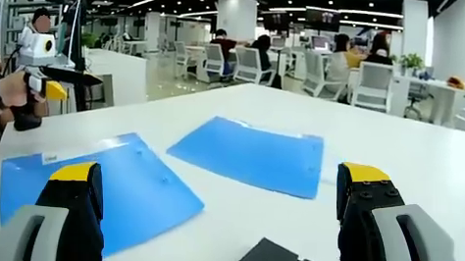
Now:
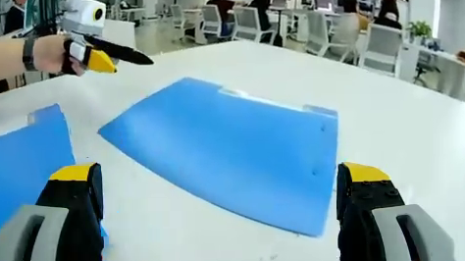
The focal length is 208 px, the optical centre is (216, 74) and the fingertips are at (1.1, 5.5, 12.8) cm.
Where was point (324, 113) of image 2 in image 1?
[316, 139]
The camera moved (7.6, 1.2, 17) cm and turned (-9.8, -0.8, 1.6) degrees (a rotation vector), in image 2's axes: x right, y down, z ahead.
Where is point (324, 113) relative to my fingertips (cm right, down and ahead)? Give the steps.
Same point in image 1: (316, 139)
Lens distortion: too large to triangulate
Depth ~ 32.0 cm
Right of the camera ~ 18.6 cm
Down from the camera ~ 6.7 cm
Offset = (right, down, depth) - fingertips = (18.6, 6.7, 32.0) - (1.1, 5.5, 12.8) = (17.5, 1.2, 19.2) cm
Between the fingers? no
